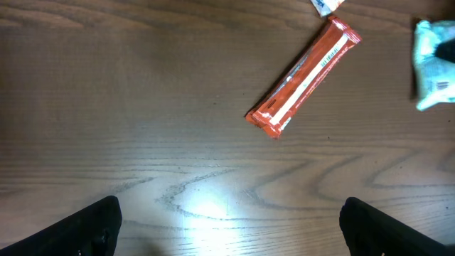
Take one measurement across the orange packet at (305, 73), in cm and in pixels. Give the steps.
Physical size ≈ 17.1 cm
Opposite edges: (261, 127), (347, 25)
Apparent size = sqrt((347 - 261)^2 + (127 - 25)^2) = 133 px
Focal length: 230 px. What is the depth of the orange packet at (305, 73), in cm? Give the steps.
Distance = focal length * physical size / apparent size = 230 * 17.1 / 133 = 29.6 cm
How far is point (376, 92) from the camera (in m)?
0.346
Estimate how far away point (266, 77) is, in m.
0.306
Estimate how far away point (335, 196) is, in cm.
35.0
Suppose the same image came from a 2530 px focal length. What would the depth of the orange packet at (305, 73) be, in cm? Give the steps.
Distance = focal length * physical size / apparent size = 2530 * 17.1 / 133 = 325.3 cm
